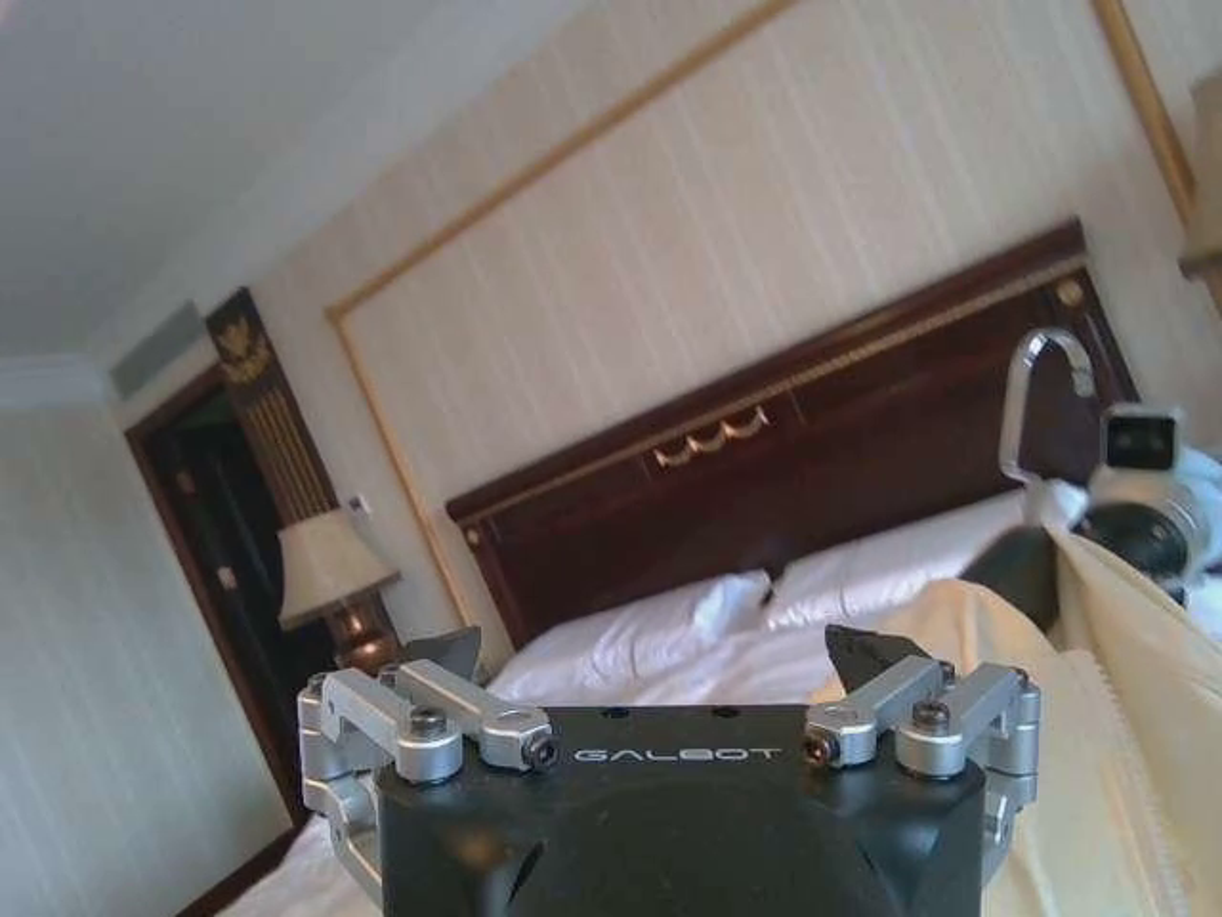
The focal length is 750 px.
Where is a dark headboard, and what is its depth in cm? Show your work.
Pixel: (766, 497)
Edges: (499, 610), (1112, 334)
Apparent span = √((1112 − 499)² + (610 − 334)²) = 672 px
Physical span ≈ 188.8 cm
Depth = focal length × physical span / apparent span = 750 × 188.8 / 672 = 210.7 cm
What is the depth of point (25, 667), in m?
2.918
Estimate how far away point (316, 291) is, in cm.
271.6
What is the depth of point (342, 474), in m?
2.855
